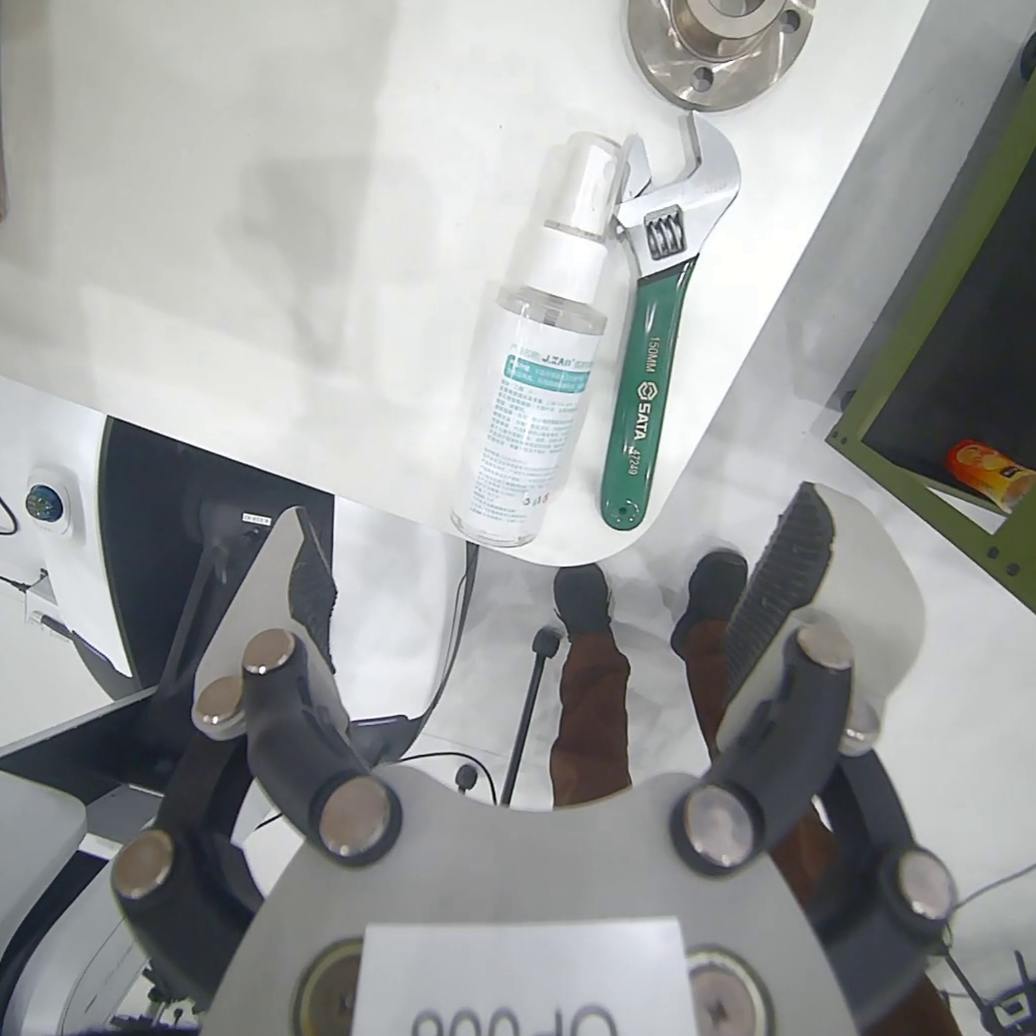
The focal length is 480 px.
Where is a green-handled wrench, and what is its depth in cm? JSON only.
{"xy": [666, 225], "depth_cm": 16.0}
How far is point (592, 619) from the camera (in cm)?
94.4
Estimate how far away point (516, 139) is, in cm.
16.0
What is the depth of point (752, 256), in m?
0.168
